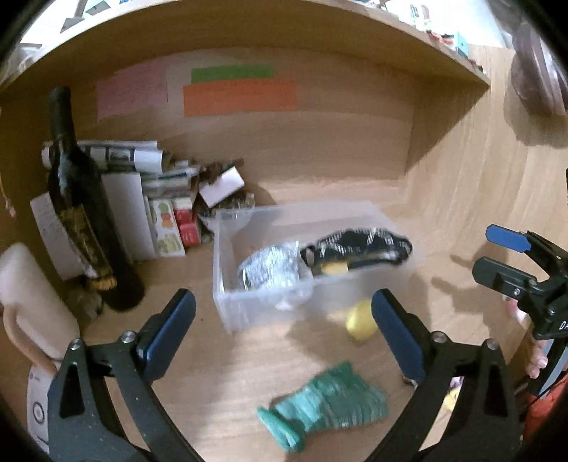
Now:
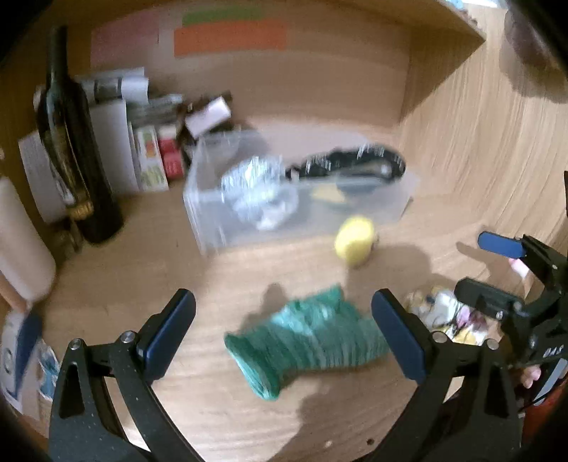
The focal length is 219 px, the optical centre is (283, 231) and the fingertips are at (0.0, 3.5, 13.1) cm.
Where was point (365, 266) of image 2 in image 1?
[373, 339]
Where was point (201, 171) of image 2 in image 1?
[222, 253]
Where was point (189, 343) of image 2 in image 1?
[223, 411]
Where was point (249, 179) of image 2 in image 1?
[269, 268]
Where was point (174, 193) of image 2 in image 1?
[191, 260]
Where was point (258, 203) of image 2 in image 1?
[278, 290]
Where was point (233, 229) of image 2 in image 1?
[255, 311]
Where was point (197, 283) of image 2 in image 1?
[226, 360]
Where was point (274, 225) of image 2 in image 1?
[292, 307]
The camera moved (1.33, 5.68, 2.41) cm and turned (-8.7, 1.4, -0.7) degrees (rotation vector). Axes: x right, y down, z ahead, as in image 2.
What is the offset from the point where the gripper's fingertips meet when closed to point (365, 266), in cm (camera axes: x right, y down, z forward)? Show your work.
Same point in image 1: (373, 339)
Lens distortion: too large to triangulate
Depth by eye ≈ 21.9 cm
Right of the camera ≈ 8.7 cm
Down from the camera ≈ 3.6 cm
Offset = (right, down, depth) - fingertips = (8.7, 3.6, 21.9) - (0.0, 3.5, 13.1) = (8.7, 0.1, 8.8) cm
Between the fingers? no
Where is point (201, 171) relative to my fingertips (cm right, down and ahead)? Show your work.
Same point in image 1: (222, 253)
Lens distortion: too large to triangulate
Depth by eye ≈ 23.1 cm
Right of the camera ≈ -9.4 cm
Down from the camera ≈ -6.9 cm
Offset = (right, down, depth) - fingertips = (-9.4, -6.9, 23.1) - (0.0, 3.5, 13.1) = (-9.4, -10.4, 10.0) cm
Between the fingers? no
